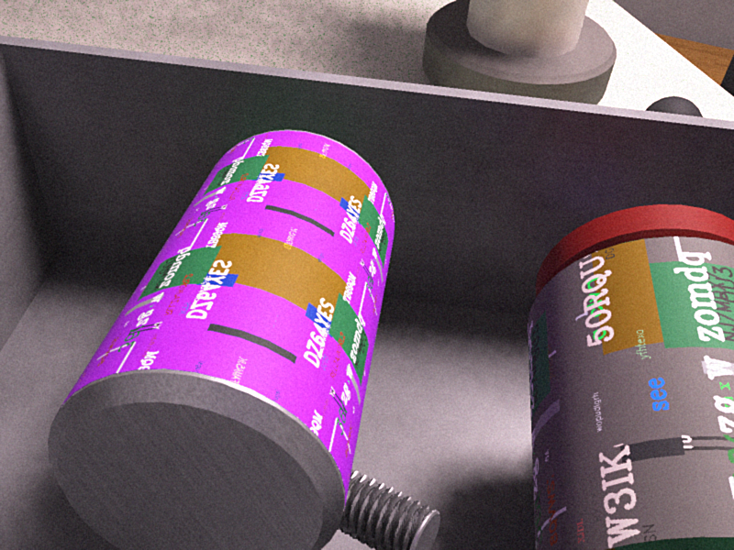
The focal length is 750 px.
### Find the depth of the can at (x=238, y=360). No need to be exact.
150 millimetres

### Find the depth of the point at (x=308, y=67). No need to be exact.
556 millimetres

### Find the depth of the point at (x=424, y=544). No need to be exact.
229 millimetres

